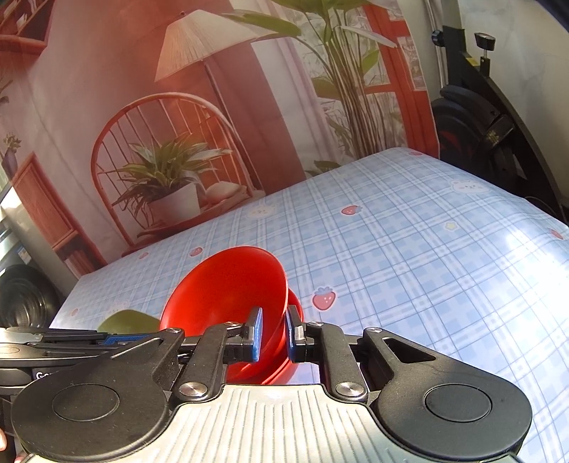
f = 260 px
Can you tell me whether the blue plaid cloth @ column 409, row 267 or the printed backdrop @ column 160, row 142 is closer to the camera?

The blue plaid cloth

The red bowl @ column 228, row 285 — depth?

~19.3 cm

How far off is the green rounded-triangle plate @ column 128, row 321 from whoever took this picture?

~27.7 cm

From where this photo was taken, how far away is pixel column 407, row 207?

~32.3 cm

